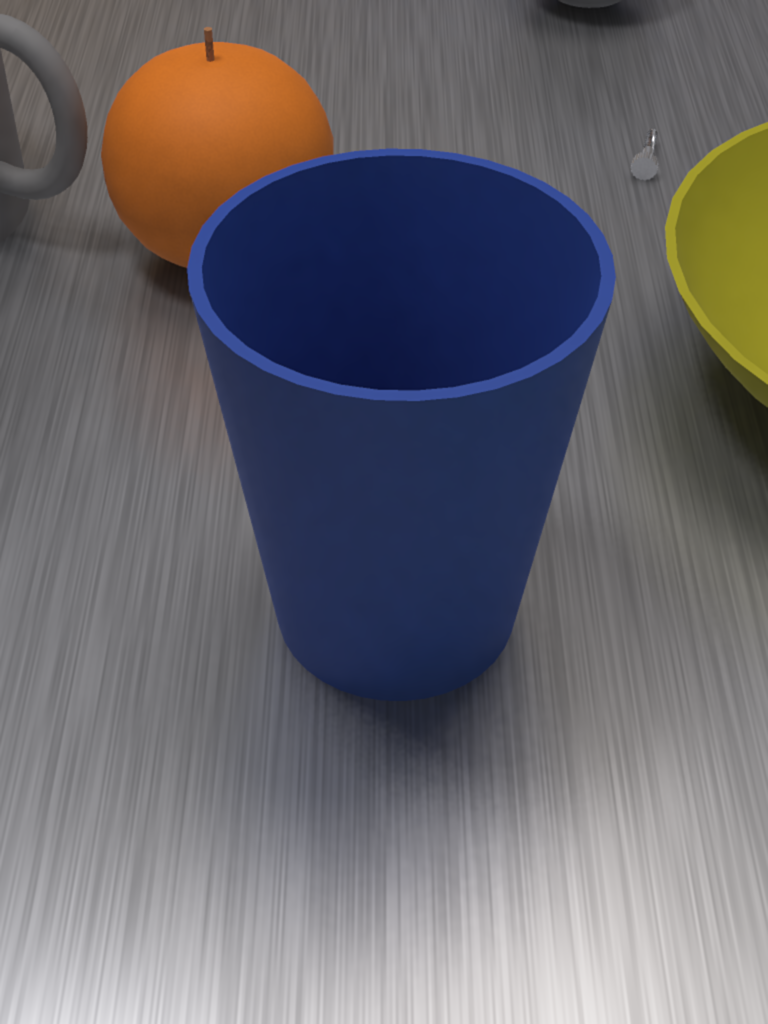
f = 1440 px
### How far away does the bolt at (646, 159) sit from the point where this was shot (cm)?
52.0

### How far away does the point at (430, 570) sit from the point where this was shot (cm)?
31.5

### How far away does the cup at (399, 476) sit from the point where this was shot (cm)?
28.8

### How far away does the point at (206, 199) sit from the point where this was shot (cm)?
43.9

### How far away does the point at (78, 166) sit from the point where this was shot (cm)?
46.6

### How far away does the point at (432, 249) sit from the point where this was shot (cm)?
34.5

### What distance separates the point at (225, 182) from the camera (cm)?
43.7

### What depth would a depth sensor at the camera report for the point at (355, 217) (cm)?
34.0

